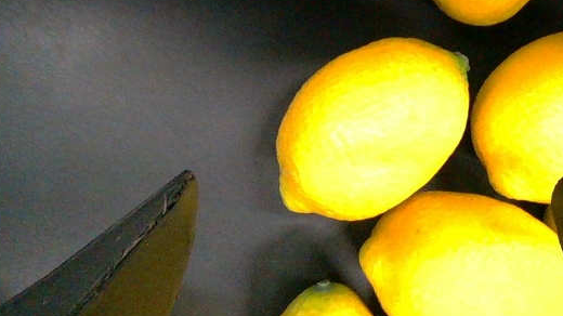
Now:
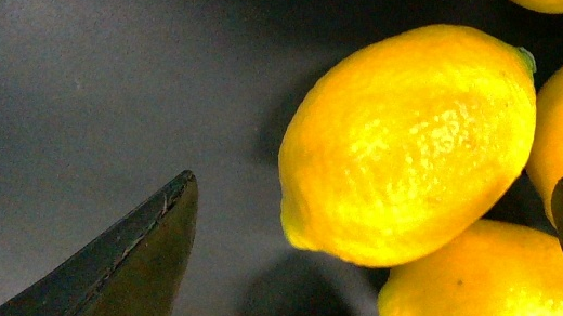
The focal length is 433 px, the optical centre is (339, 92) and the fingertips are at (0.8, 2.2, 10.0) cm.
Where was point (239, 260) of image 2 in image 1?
[250, 231]
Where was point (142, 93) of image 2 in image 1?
[167, 104]
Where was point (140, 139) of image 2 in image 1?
[167, 139]
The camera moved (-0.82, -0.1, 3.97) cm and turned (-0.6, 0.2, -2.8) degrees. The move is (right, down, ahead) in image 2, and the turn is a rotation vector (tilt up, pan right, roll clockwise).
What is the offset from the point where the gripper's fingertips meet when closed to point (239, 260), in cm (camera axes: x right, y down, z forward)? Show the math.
Same point in image 1: (250, 231)
Lens distortion: small
With the camera's turn undone = (250, 231) rotated by (0.6, -0.2, 2.8) degrees = (242, 222)
Disparity in y = 222 − 260 = -38 px
Pixels from centre = 222 − 92 = 130 px
Depth = (focal length × move down − pixels from centre × move ahead) / disparity = (433 × (-0.1) − 130 × 3.97) / (-38) = (-43.3 − 516.1) / (-38) = -559.4 / (-38) = 14.7 cm
Right of the camera = (x − centre x) × depth / focal length = (239 − 339) × 14.7 / 433 = -3.4 cm
Down from the camera = (y − centre y) × depth / focal length = (260 − 92) × 14.7 / 433 = 5.7 cm
Offset = (right, down, depth) − fingertips = (-3.4, 5.7, 14.7) − (0.8, 2.2, 10.0) = (-4.2, 3.5, 4.7) cm
If I closed now, would that point be between the fingertips? no
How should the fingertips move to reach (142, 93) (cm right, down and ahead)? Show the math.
Same point in image 1: (167, 104)
Lens distortion: small
With the camera's turn undone = (167, 104) rotated by (0.6, -0.2, 2.8) degrees = (165, 91)
Disparity in x = 165 − 142 = 23 px
Pixels from centre = 165 − 339 = -174 px
Depth = (focal length × move right − pixels from centre × move ahead) / disparity = (433 × (-0.82) − (-174) × 3.97) / 23 = (-355.06 − (-690.78)) / 23 = 335.72 / 23 = 14.6 cm
Right of the camera = (x − centre x) × depth / focal length = (142 − 339) × 14.6 / 433 = -6.6 cm
Down from the camera = (y − centre y) × depth / focal length = (93 − 92) × 14.6 / 433 = 0.0 cm
Offset = (right, down, depth) − fingertips = (-6.6, 0.0, 14.6) − (0.8, 2.2, 10.0) = (-7.4, -2.2, 4.6) cm
If I closed now, would that point be between the fingertips? no
